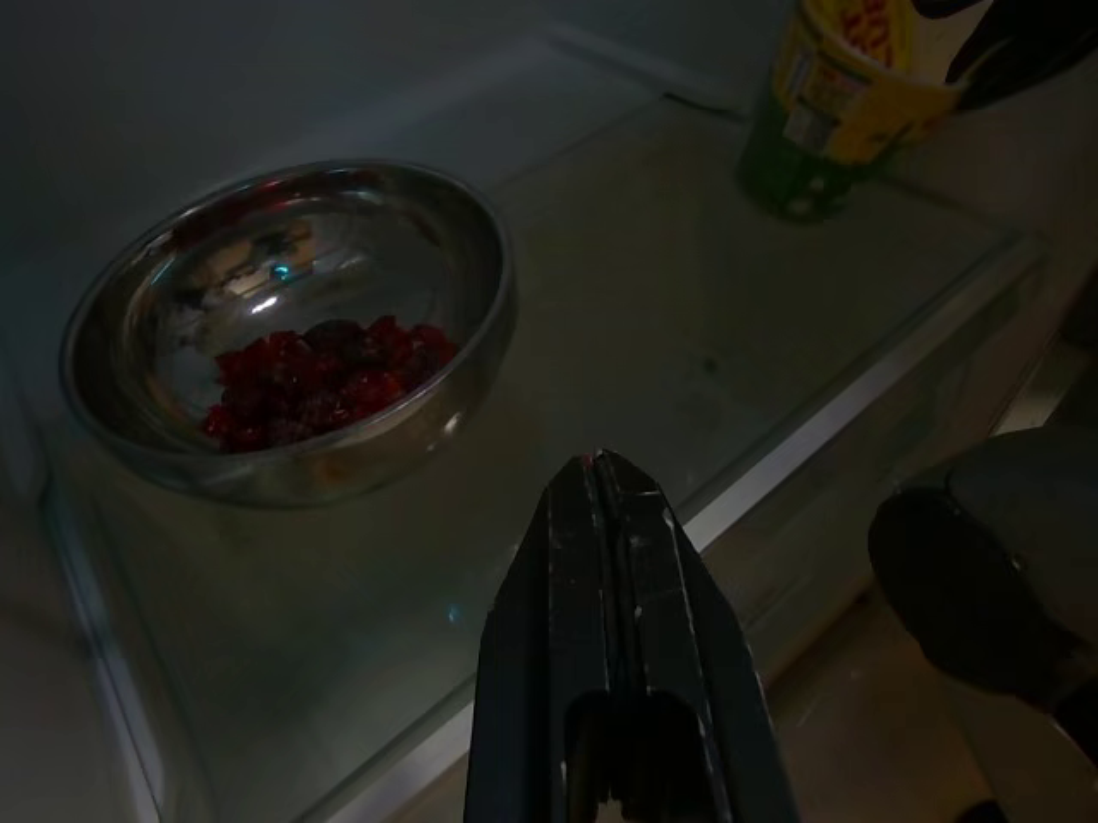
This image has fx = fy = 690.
Along the camera's viewing axis, the steel bowl is 12 inches out.
The real width of the steel bowl is roughly 6 inches.
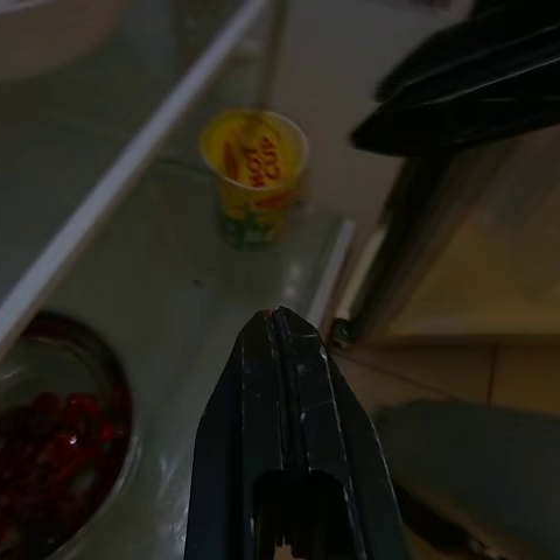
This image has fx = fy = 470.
Along the camera's viewing axis, the steel bowl at (58, 361) is 13 inches out.
The real width of the yellow cup is roughly 3 inches.
